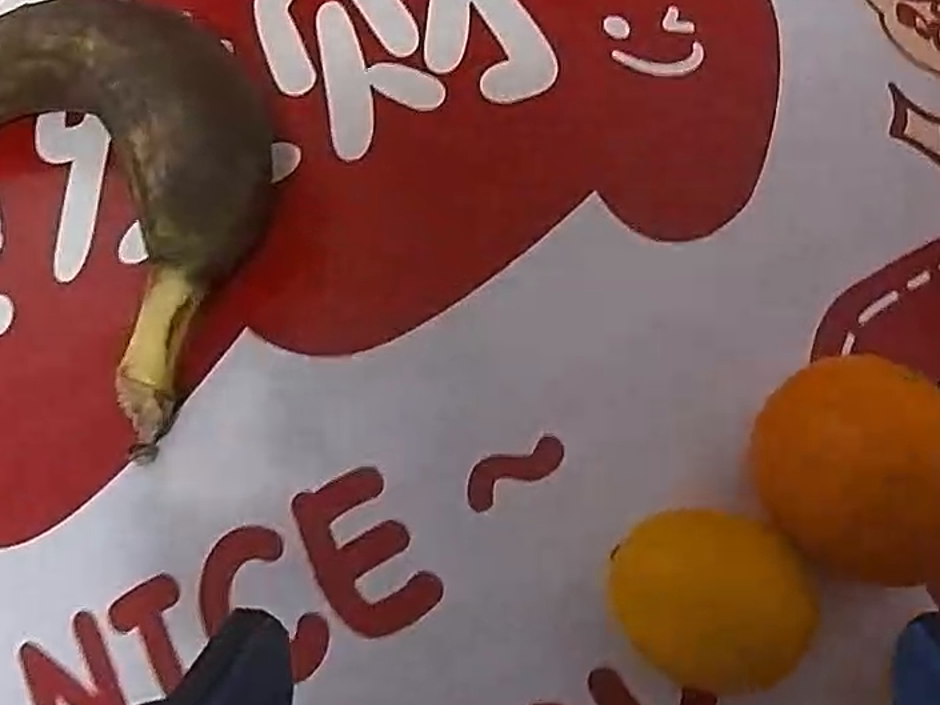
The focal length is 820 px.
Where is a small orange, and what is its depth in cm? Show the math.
Position in the image: (712, 597)
Edge pixels: (658, 670), (767, 524)
Apparent size = sqrt((767 - 658)^2 + (670 - 524)^2) = 182 px
Actual size ≈ 3.0 cm
Distance = focal length * actual size / apparent size = 820 * 3.0 / 182 = 13.5 cm
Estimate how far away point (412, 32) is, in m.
0.19
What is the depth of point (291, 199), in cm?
17.5
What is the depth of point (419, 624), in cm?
14.8
